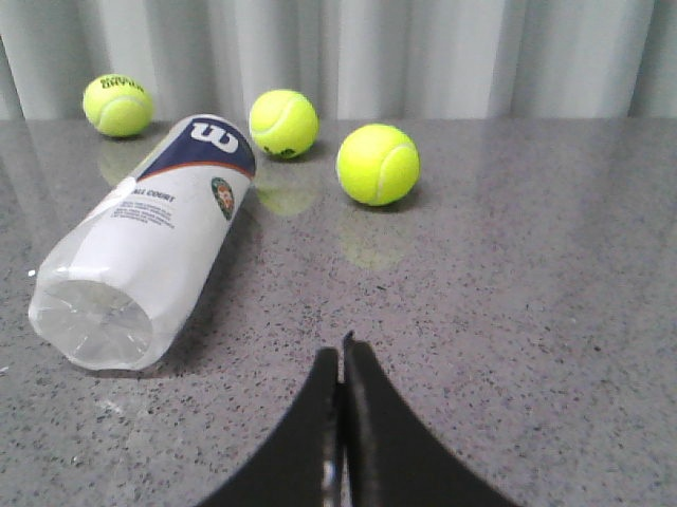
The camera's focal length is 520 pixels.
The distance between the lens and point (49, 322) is 25 centimetres.
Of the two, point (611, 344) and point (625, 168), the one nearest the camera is point (611, 344).
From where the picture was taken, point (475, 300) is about 32 centimetres away.
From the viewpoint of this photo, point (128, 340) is 26 centimetres away.
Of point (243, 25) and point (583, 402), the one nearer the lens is point (583, 402).
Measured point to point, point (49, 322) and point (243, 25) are 46 centimetres apart.
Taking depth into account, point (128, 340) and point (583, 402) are 22 centimetres apart.
